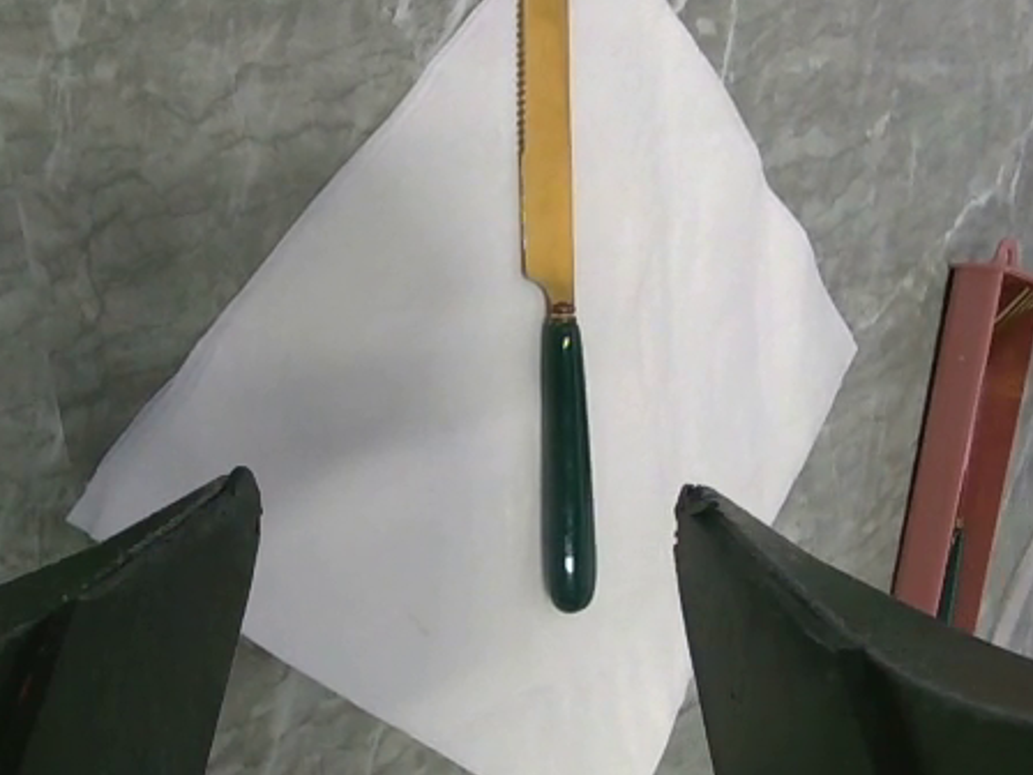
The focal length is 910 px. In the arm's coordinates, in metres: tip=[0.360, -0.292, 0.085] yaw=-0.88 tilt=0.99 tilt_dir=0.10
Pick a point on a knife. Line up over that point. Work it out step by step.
Knife: pixel (545, 169)
Where the gripper would land: (275, 443)
Offset right in the image ~ 0.074 m
Offset up in the image ~ 0.066 m
Image right, in the arm's axes = (cos(yaw), sin(yaw)) = (cos(-0.88), sin(-0.88)) = (0.637, -0.771)
Image up, in the arm's axes = (-sin(yaw), cos(yaw)) = (0.771, 0.637)
Move = offset right * image right + offset up * image up = 0.074 * (0.637, -0.771) + 0.066 * (0.771, 0.637) = (0.098, -0.015) m
New position = tip + move = (0.360, -0.292) + (0.098, -0.015) = (0.458, -0.307) m
Length of the move = sqrt(0.098**2 + (-0.015)**2) = 0.099 m
Already lined up (within 0.02 m)? 0.099 >= 0.02, so no
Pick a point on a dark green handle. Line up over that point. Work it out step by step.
Dark green handle: pixel (566, 416)
Where the gripper would land: (275, 443)
Offset right in the image ~ 0.081 m
Offset up in the image ~ 0.001 m
Image right, in the arm's axes = (cos(yaw), sin(yaw)) = (cos(-0.88), sin(-0.88)) = (0.637, -0.771)
Image up, in the arm's axes = (-sin(yaw), cos(yaw)) = (0.771, 0.637)
Move = offset right * image right + offset up * image up = 0.081 * (0.637, -0.771) + 0.001 * (0.771, 0.637) = (0.052, -0.062) m
New position = tip + move = (0.360, -0.292) + (0.052, -0.062) = (0.412, -0.354) m
Length of the move = sqrt(0.052**2 + (-0.062)**2) = 0.081 m
Already lined up (within 0.02 m)? 0.081 >= 0.02, so no
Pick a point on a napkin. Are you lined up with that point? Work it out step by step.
Napkin: pixel (367, 374)
Where the gripper would land: (275, 443)
Offset right in the image ~ 0.024 m
Offset up in the image ~ 0.014 m
Image right, in the arm's axes = (cos(yaw), sin(yaw)) = (cos(-0.88), sin(-0.88)) = (0.637, -0.771)
Image up, in the arm's axes = (-sin(yaw), cos(yaw)) = (0.771, 0.637)
Move = offset right * image right + offset up * image up = 0.024 * (0.637, -0.771) + 0.014 * (0.771, 0.637) = (0.026, -0.010) m
New position = tip + move = (0.360, -0.292) + (0.026, -0.010) = (0.386, -0.302) m
Length of the move = sqrt(0.026**2 + (-0.010)**2) = 0.028 m
Lined up (within 0.02 m)? 0.028 >= 0.02, so no
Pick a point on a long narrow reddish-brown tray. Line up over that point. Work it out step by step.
Long narrow reddish-brown tray: pixel (988, 340)
Where the gripper would land: (275, 443)
Offset right in the image ~ 0.306 m
Offset up in the image ~ 0.017 m
Image right, in the arm's axes = (cos(yaw), sin(yaw)) = (cos(-0.88), sin(-0.88)) = (0.637, -0.771)
Image up, in the arm's axes = (-sin(yaw), cos(yaw)) = (0.771, 0.637)
Move = offset right * image right + offset up * image up = 0.306 * (0.637, -0.771) + 0.017 * (0.771, 0.637) = (0.208, -0.225) m
New position = tip + move = (0.360, -0.292) + (0.208, -0.225) = (0.568, -0.517) m
Length of the move = sqrt(0.208**2 + (-0.225)**2) = 0.306 m
Already lined up (within 0.02 m)? 0.306 >= 0.02, so no
